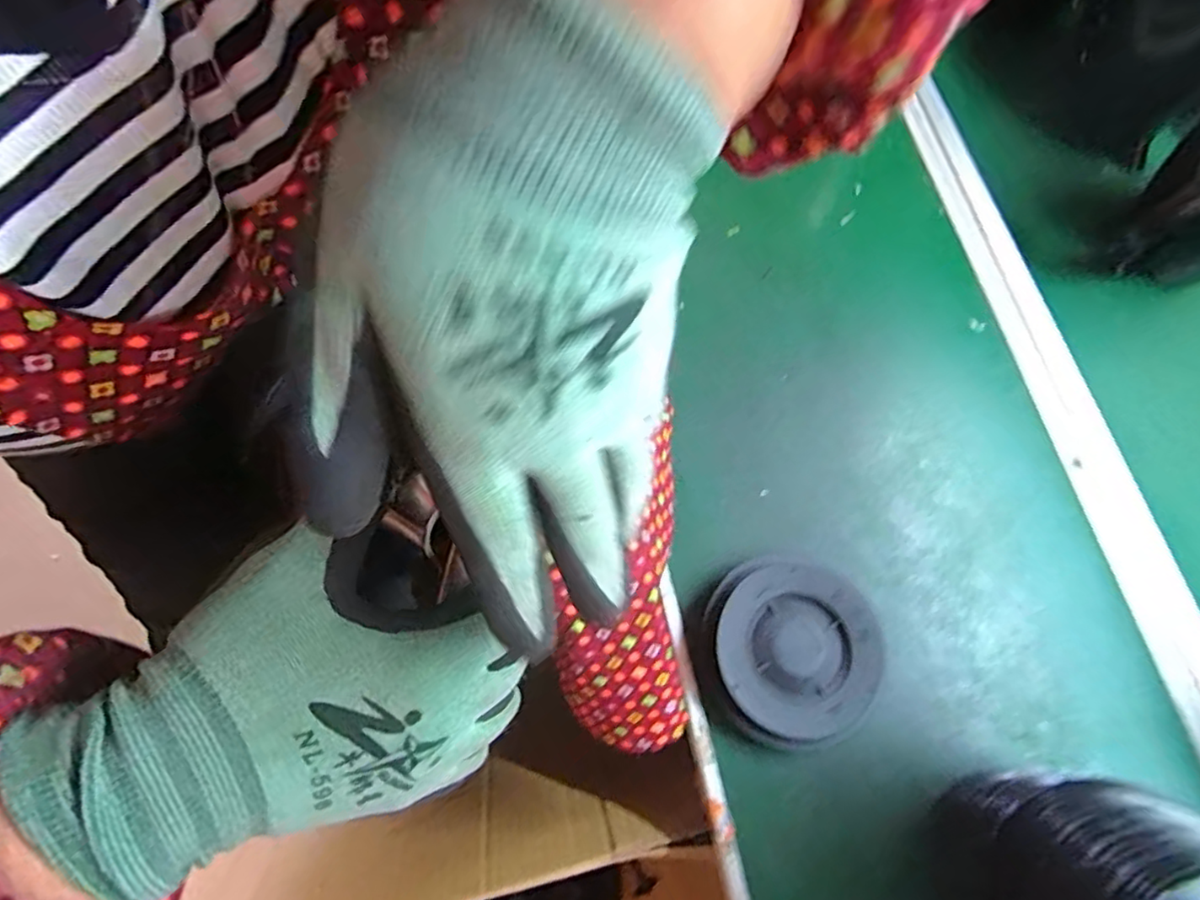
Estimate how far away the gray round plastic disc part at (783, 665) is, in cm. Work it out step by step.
Edge pixels: (792, 558), (792, 750)
Real span ≈ 12.9 cm
Span in the image = 750 - 558 = 192 px
Focal length ≈ 610 px
Depth = focal length * real span / span in the image = 610 * 12.9 / 192 = 41.0 cm
